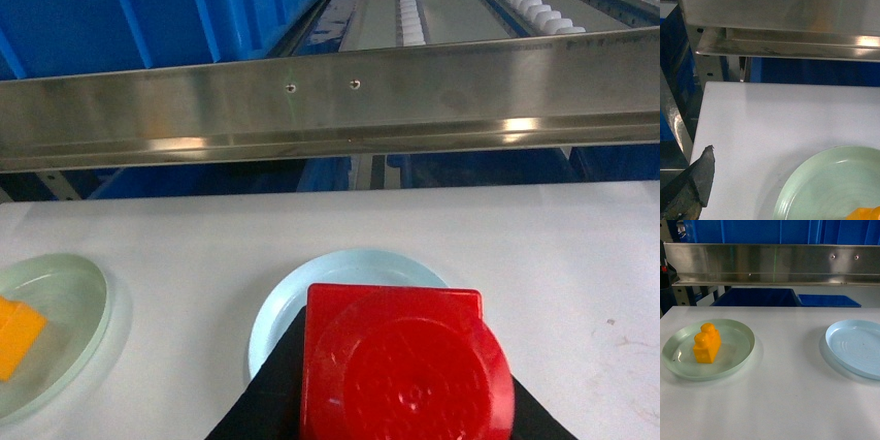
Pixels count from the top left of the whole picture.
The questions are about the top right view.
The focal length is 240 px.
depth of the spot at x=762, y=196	24.2 centimetres
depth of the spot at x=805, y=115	30.7 centimetres
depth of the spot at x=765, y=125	29.7 centimetres
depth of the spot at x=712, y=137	28.3 centimetres
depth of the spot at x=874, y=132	29.6 centimetres
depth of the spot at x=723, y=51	25.9 centimetres
